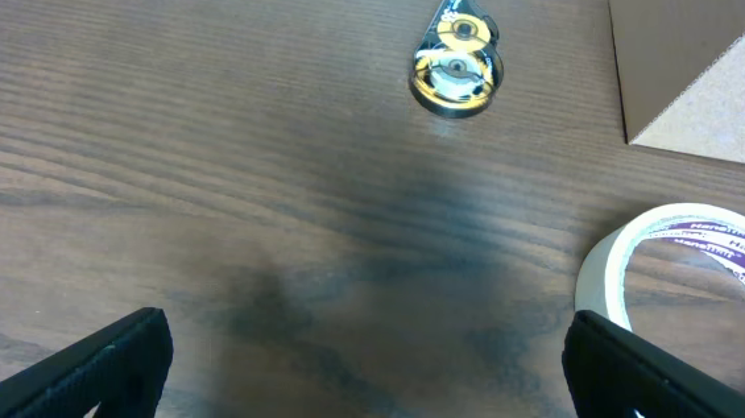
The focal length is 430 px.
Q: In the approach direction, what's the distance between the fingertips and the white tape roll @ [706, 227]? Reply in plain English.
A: The forward distance from the fingertips along the tool axis to the white tape roll @ [706, 227] is 0.078 metres.
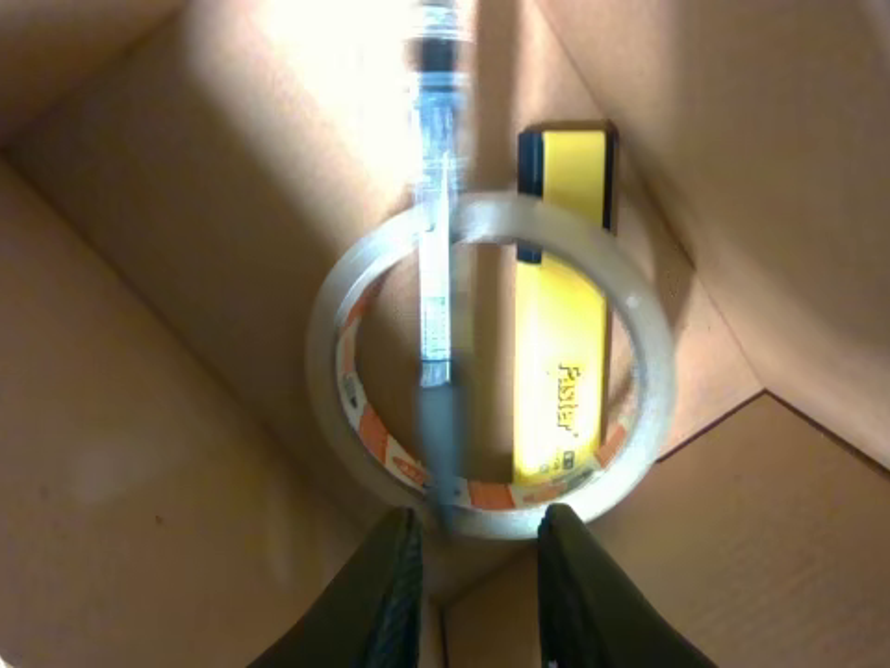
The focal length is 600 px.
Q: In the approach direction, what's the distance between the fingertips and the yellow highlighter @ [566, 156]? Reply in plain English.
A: The forward distance from the fingertips along the tool axis to the yellow highlighter @ [566, 156] is 0.081 metres.
